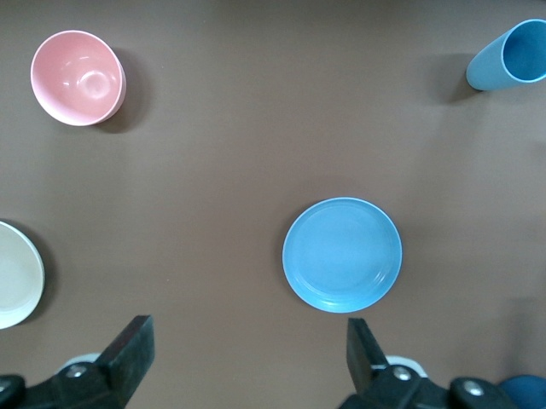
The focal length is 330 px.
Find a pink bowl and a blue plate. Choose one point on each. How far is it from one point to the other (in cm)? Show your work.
Pink bowl: pixel (77, 72), depth ~ 52.4 cm
Blue plate: pixel (342, 250), depth ~ 56.7 cm
Gap across the image ~ 52.2 cm
Depth gap = 56.7 - 52.4 = 4.3 cm
Straight-line distance = sqrt(gap across the image**2 + depth gap**2) = sqrt(52.2**2 + 4.3**2) = 52.4 cm
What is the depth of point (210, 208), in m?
0.562
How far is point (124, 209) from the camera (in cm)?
56.4
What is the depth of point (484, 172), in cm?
55.1
